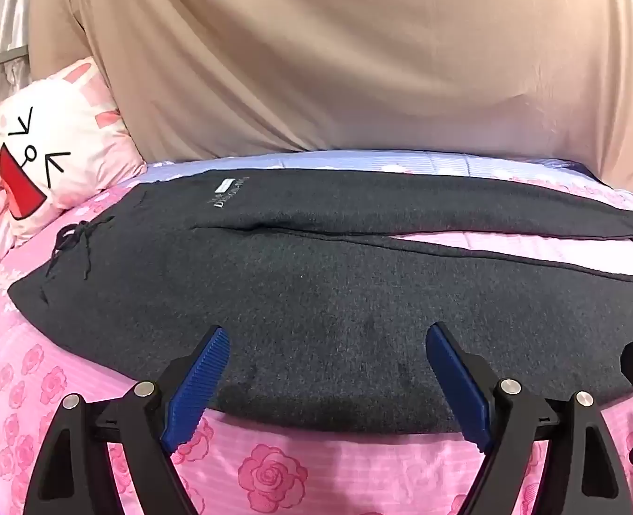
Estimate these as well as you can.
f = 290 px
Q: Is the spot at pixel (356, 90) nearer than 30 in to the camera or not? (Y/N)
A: Y
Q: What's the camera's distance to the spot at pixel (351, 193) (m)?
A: 0.355 m
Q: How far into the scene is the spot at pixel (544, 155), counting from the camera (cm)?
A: 42.9 cm
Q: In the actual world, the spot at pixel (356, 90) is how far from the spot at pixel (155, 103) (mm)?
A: 403 mm
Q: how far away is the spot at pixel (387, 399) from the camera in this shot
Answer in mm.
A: 147 mm
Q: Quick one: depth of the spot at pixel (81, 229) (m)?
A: 0.294 m
